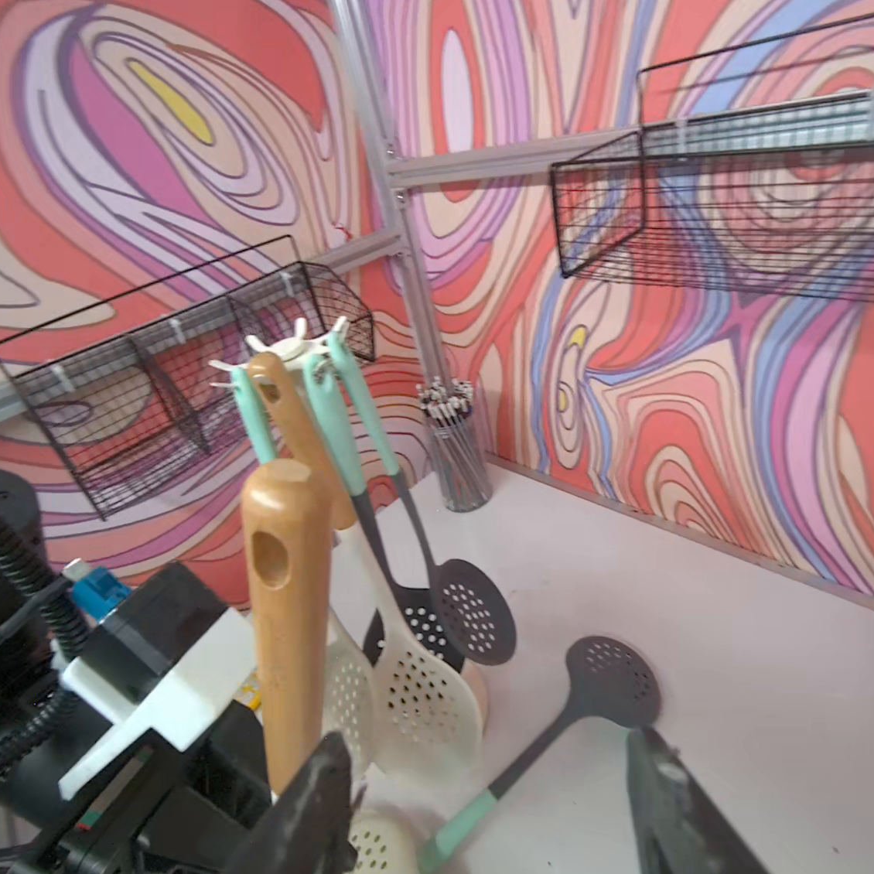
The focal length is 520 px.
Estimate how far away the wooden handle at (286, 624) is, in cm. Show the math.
Physical size ~ 1.9 cm
Endpoints: (254, 628), (326, 621)
Size in pixels = sqrt((326 - 254)**2 + (628 - 621)**2) = 72 px
Depth = focal length * physical size / size in pixels = 520 * 1.9 / 72 = 13.7 cm
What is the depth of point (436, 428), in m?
0.774
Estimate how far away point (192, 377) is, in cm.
67.2
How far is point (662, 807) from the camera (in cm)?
7.9
